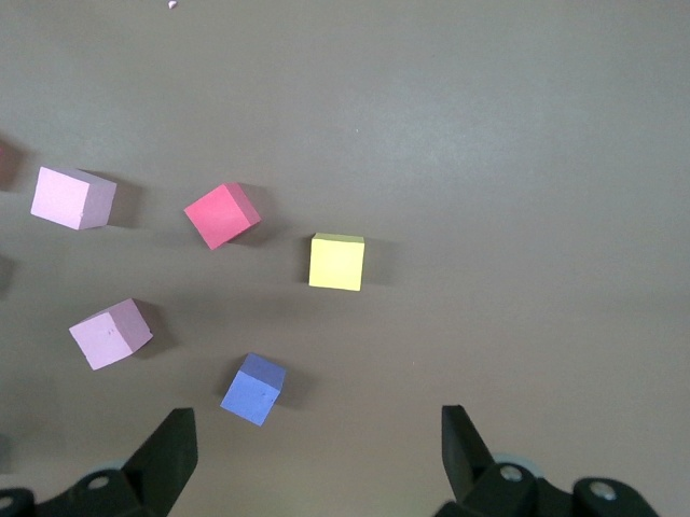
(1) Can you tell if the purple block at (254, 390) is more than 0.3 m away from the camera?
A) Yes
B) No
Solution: A
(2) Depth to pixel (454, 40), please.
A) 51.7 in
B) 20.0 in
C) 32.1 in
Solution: B
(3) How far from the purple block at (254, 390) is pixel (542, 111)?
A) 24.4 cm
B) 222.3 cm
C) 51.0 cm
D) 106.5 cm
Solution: C
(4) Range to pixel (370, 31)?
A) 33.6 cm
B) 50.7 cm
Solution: B
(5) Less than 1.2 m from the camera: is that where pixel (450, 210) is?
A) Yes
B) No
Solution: A
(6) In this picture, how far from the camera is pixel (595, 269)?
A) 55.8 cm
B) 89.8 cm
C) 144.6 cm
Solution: A
